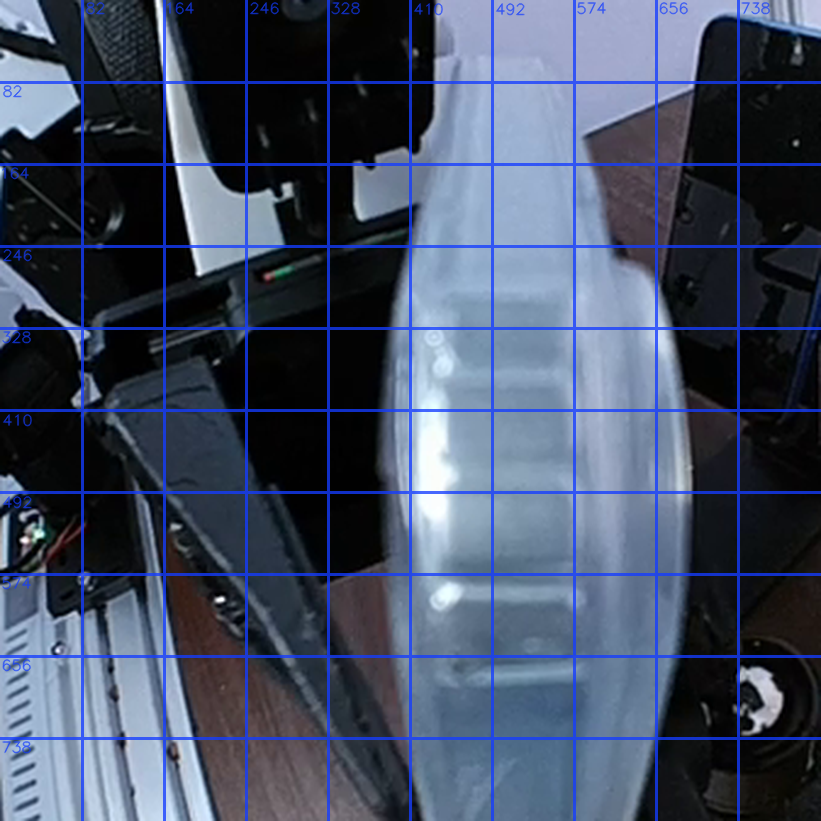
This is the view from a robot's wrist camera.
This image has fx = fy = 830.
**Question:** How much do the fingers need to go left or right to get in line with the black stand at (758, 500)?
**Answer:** 122 mm right.

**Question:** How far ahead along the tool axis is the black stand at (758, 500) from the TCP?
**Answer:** Roughly 267 mm.

